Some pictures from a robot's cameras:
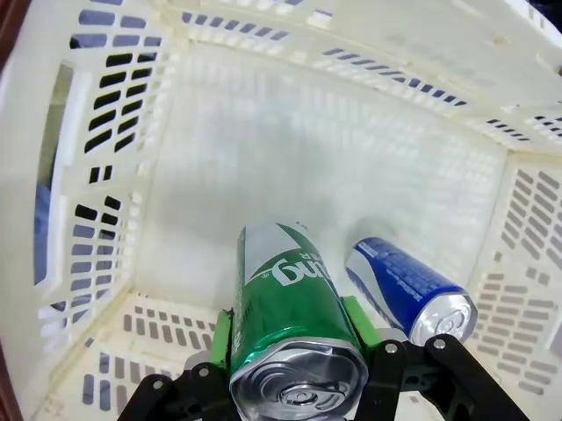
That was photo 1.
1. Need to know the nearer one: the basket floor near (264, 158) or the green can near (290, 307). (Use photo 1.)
The green can
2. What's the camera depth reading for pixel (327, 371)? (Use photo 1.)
Approximately 0.096 meters
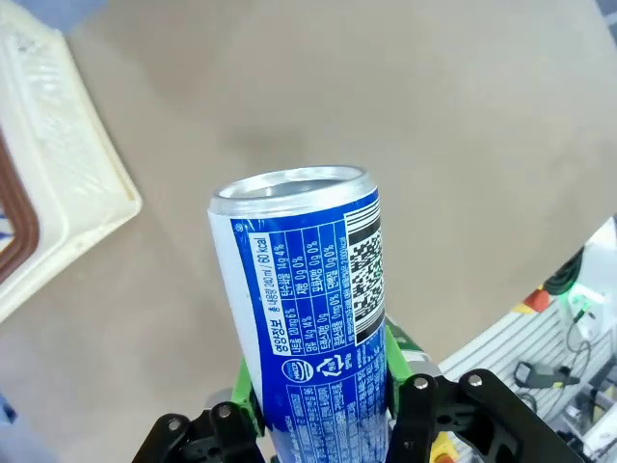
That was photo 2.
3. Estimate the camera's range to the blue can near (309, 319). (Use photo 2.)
Approximately 0.091 meters
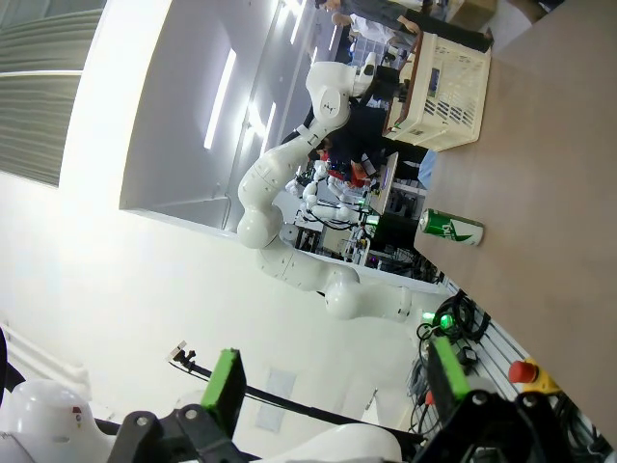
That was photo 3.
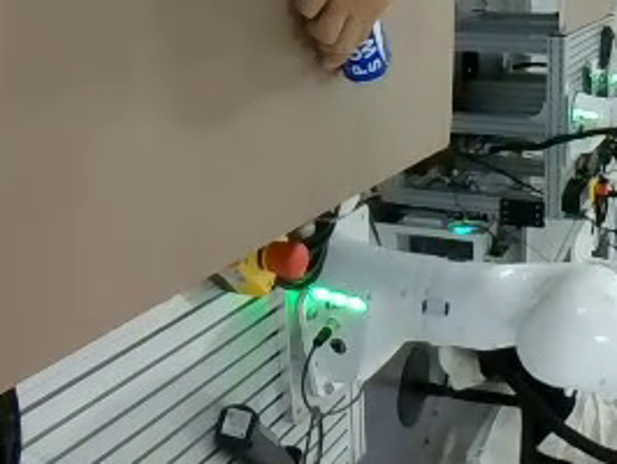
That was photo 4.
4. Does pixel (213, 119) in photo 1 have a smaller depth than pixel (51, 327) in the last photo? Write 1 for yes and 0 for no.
1
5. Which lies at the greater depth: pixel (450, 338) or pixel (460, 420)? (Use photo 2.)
Pixel (450, 338)
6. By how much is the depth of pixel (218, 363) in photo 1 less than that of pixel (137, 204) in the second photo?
0.236 meters
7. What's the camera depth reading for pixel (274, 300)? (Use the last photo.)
Approximately 1.081 meters
